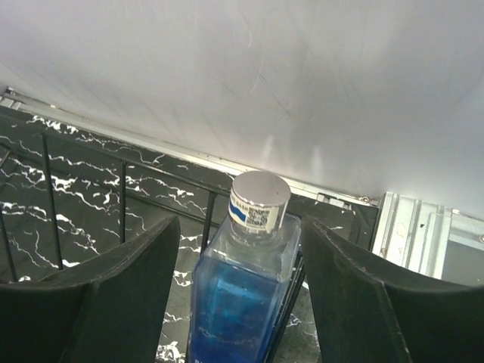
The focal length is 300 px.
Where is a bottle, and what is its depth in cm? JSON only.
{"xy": [243, 271], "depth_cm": 17.6}
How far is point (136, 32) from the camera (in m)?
0.242
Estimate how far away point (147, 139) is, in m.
0.487
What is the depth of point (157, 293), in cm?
11.1
